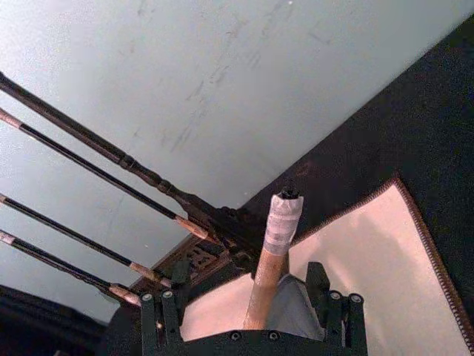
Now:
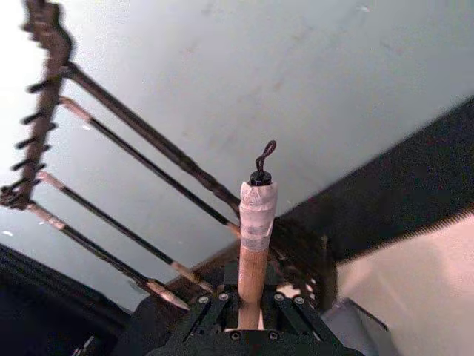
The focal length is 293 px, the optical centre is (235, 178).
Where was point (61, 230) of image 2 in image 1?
[11, 244]
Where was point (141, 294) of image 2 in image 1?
[114, 303]
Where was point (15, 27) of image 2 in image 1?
out of view
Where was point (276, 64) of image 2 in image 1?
[215, 60]
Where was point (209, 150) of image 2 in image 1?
[163, 150]
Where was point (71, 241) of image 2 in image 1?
[33, 258]
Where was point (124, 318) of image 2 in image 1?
[100, 331]
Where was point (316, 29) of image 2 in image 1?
[248, 24]
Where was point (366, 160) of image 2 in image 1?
[311, 146]
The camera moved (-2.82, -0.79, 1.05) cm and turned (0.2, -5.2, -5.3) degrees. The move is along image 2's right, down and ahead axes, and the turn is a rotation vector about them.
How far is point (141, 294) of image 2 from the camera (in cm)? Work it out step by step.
In image 1: (114, 303)
Lens distortion: small
Without the rotation = (114, 303) rotated by (-0.2, 5.2, 5.3) degrees = (133, 290)
Disparity in x = 133 - 141 = -8 px, too small to triangulate
Estimated depth ≈ 92.3 cm
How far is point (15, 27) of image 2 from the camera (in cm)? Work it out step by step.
In image 1: out of view, so can't triangulate
Estimated depth ≈ 42.4 cm
